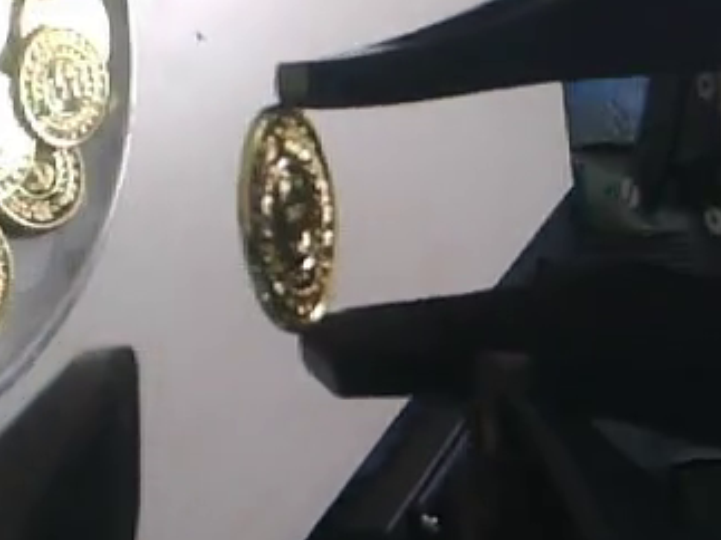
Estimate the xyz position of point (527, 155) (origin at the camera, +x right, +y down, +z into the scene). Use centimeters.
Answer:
(11.7, -8.0, 76.7)

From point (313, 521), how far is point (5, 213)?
0.223 meters

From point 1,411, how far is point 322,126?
0.218m

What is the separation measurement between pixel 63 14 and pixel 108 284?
8.5cm

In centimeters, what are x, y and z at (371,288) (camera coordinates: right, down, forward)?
(0.5, 0.9, 51.9)

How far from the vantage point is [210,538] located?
0.394 meters

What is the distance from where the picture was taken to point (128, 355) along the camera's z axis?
34.8 cm

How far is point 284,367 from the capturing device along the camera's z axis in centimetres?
44.3

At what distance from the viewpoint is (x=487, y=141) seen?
2.245 feet

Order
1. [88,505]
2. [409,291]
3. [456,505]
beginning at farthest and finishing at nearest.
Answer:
[409,291]
[456,505]
[88,505]

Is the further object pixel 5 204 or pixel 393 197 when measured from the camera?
pixel 393 197

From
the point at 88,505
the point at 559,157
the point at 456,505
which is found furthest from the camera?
the point at 559,157

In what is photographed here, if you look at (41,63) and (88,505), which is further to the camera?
(41,63)

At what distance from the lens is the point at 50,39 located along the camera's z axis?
0.297m

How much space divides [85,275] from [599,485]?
23.7 cm

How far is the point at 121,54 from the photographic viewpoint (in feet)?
1.056

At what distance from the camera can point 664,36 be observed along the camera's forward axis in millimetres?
154

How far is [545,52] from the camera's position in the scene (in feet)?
0.509

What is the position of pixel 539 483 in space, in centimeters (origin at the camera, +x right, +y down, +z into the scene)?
(1.5, 1.7, 9.6)

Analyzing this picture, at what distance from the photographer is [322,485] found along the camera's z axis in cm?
47.3

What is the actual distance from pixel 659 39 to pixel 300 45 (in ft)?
1.035

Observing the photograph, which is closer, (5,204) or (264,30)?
(5,204)

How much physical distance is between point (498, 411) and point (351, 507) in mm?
386
